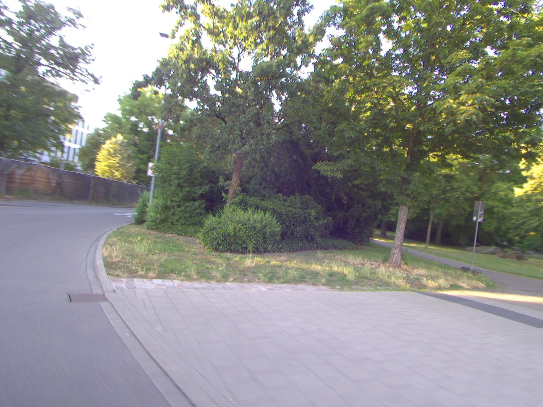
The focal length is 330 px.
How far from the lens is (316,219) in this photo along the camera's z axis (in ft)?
46.7

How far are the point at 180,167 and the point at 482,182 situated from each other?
43848mm

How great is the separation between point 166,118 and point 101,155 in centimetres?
2743

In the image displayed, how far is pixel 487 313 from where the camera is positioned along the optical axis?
22.7 feet

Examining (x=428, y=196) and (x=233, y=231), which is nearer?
(x=233, y=231)

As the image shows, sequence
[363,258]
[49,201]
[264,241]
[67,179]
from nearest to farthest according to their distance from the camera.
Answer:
1. [264,241]
2. [363,258]
3. [49,201]
4. [67,179]

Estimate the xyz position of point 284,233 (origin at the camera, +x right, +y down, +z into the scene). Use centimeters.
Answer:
(51, 114, 1298)

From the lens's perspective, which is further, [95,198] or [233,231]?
[95,198]

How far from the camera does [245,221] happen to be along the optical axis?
10562 millimetres

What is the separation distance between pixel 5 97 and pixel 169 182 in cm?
1329

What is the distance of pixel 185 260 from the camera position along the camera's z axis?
27.5ft

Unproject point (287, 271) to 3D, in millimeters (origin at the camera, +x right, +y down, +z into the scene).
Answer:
(426, 1687, 8600)

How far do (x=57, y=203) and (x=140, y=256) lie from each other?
20.4 meters

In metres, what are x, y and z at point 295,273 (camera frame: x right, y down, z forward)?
(0.60, 1.65, 8.18)

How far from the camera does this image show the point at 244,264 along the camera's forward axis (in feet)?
28.8

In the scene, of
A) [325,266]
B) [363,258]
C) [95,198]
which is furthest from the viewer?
[95,198]

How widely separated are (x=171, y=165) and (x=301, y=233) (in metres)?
6.34

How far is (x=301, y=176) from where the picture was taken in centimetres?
1833

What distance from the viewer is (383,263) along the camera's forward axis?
12.2 m

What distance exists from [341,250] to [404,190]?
4.90 m

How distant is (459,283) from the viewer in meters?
10.7

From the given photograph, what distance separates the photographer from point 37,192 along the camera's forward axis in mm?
23155

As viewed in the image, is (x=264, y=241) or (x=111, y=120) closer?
(x=264, y=241)
